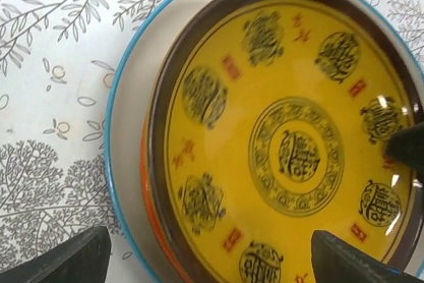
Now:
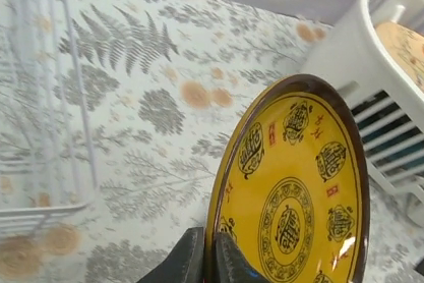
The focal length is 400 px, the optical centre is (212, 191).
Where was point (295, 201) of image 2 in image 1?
moved
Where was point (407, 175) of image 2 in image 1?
out of view
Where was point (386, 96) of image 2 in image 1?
out of view
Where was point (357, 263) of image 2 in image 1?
moved
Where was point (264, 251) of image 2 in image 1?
moved
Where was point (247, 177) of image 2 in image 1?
moved
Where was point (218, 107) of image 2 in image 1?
out of view
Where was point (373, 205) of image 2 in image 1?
out of view
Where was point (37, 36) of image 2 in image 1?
out of view
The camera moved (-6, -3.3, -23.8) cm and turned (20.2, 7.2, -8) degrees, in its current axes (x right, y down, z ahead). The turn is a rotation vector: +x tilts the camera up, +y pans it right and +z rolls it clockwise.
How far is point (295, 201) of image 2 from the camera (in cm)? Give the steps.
Match in image 1: it moved, so can't triangulate
Depth by eye ≈ 20.8 cm
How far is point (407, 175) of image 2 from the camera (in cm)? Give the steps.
Match in image 1: out of view, so can't triangulate
Depth by eye ≈ 57.9 cm
